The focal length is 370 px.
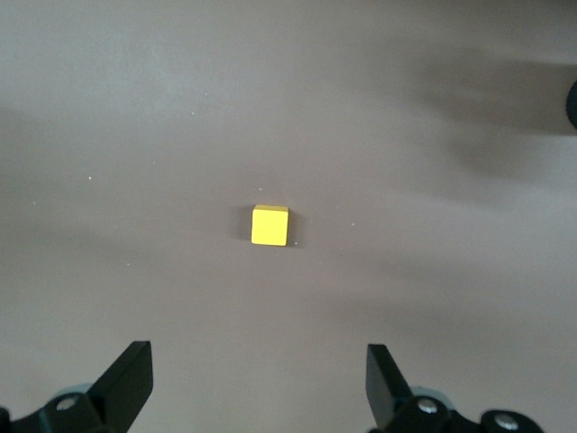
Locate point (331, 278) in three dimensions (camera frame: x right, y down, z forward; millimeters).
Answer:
(68, 99, 582)

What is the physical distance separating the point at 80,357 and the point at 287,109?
54.2cm

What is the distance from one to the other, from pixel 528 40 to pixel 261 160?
0.411 m

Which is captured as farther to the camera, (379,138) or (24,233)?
(24,233)

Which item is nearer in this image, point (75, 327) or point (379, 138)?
point (379, 138)

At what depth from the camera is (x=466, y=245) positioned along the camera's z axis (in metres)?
0.566

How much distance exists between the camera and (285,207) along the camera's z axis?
56.4 cm

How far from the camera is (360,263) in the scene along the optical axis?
1.891 ft

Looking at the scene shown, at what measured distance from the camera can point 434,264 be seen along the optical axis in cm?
57.3

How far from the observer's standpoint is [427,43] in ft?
1.688

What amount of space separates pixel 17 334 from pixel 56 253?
0.168 metres

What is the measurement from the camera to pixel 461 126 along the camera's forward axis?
0.534m

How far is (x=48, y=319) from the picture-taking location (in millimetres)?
610

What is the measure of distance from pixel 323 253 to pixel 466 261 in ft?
0.734

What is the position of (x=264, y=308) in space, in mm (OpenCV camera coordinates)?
(-39, 150, 595)

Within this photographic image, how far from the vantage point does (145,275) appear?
59.1cm

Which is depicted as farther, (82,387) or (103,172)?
(82,387)

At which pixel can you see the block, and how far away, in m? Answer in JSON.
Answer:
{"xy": [270, 225], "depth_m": 0.520}
